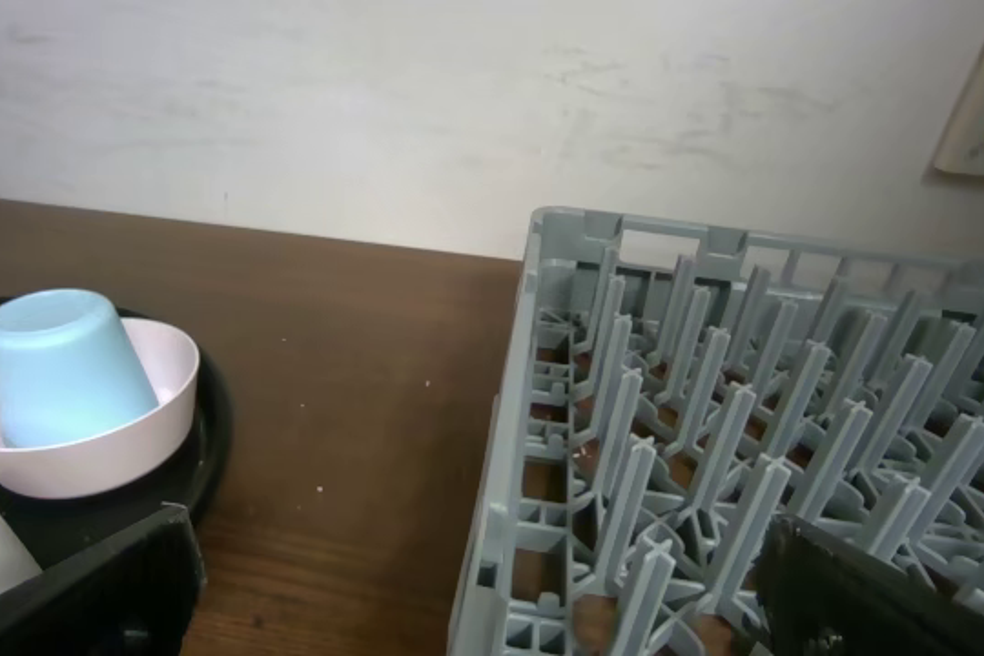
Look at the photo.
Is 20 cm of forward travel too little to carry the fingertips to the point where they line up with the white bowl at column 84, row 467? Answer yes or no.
no
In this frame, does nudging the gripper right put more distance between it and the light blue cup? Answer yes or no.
yes
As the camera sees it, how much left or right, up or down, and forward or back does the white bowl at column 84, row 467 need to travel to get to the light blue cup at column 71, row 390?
left: 0.8 cm, then up: 3.7 cm, then forward: 0.3 cm
